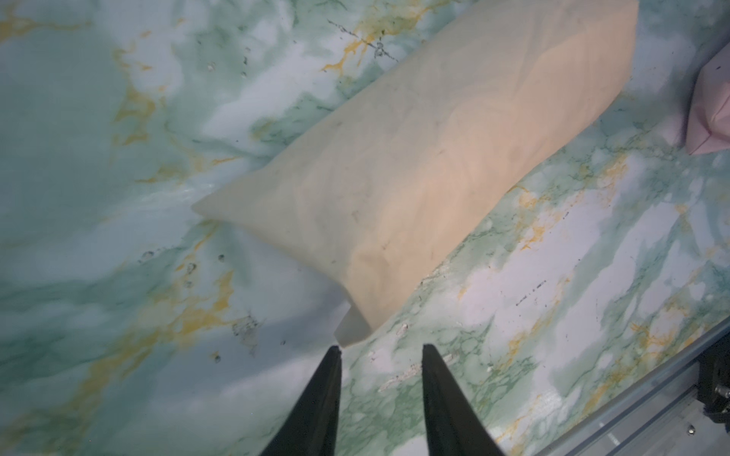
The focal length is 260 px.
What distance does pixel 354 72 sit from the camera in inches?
4.38

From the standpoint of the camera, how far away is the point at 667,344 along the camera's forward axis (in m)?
0.236

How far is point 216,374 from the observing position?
0.346 feet

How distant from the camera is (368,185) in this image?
8.2 centimetres

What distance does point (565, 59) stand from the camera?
0.099 m

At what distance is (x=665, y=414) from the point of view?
247 mm

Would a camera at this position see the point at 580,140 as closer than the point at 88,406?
No

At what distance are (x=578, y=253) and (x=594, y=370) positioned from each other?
97 mm

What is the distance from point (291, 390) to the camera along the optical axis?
11.7 centimetres

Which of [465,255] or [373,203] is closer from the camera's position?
[373,203]

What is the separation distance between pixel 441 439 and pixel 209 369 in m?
0.093

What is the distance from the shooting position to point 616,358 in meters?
0.208

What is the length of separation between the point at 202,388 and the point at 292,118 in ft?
0.360

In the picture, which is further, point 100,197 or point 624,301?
point 624,301

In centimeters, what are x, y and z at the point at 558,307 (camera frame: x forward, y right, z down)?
(17.6, 12.5, 6.0)

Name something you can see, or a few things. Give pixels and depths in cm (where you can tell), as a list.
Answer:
- beige sleeve [415, 166]: 8.5 cm
- pink sleeve [710, 110]

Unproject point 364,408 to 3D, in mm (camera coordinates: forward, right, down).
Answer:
(132, -7, 94)

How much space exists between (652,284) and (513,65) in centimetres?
24.4
